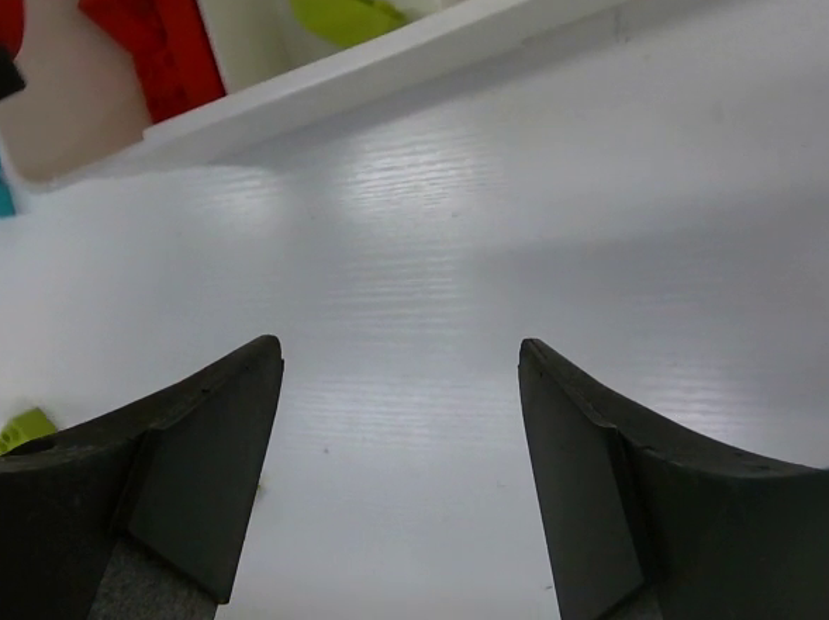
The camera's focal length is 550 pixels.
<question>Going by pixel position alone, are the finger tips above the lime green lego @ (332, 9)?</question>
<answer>No.</answer>
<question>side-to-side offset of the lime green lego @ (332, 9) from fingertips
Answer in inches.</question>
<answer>1.2 inches left to line up with the lime green lego @ (332, 9).</answer>
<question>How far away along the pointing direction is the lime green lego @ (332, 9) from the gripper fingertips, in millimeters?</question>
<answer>About 147 millimeters, forward only.</answer>
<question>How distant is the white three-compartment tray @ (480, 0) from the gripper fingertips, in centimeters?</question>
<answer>About 10.2 centimeters straight-line.</answer>
